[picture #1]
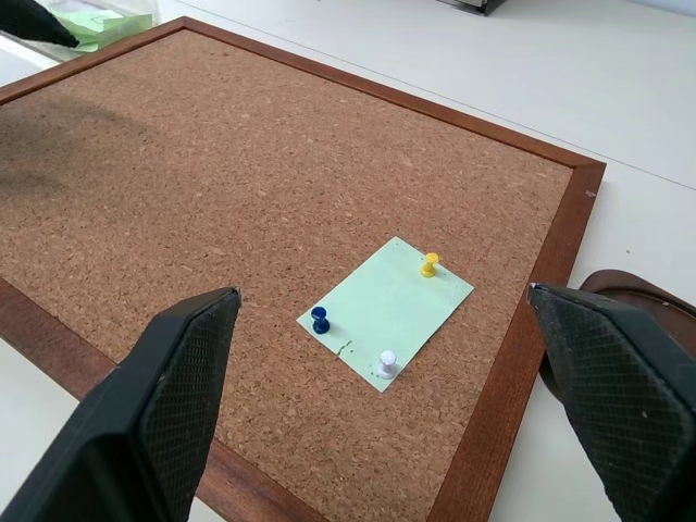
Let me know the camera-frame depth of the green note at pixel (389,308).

The camera is 20 cm from the green note at pixel (389,308).

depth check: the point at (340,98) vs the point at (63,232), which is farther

The point at (340,98) is more distant.

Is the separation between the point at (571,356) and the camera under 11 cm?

Yes

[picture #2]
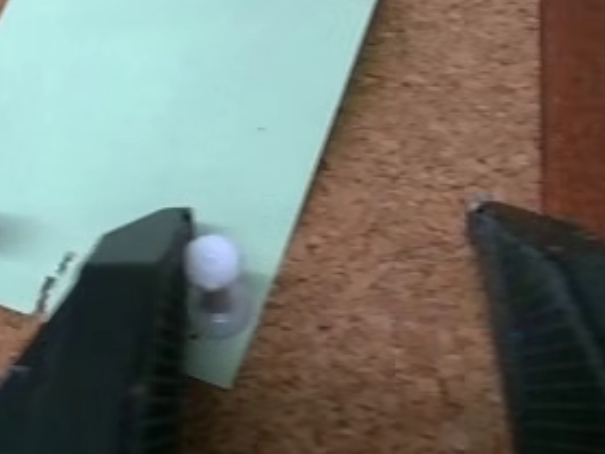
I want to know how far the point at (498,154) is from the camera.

Close to 12 cm.

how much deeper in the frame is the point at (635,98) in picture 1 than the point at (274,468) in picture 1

by 23 cm

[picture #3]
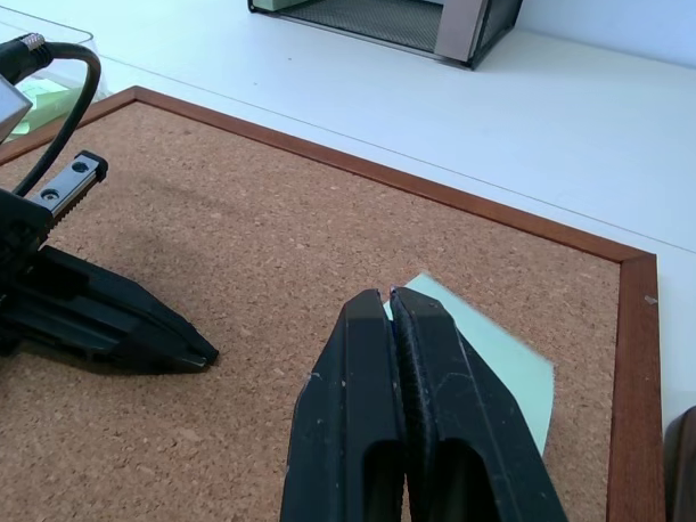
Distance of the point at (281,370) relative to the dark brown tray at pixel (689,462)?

About 16 cm.

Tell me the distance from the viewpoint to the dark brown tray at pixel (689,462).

Roughly 17 cm.

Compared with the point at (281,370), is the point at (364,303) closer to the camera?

Yes

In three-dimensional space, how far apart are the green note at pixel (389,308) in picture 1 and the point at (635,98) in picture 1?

The distance is about 35 cm.

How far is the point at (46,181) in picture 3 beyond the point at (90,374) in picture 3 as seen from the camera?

9 cm farther.

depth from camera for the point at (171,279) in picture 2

Roughly 8 cm.

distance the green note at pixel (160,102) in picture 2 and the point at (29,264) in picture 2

About 3 cm.

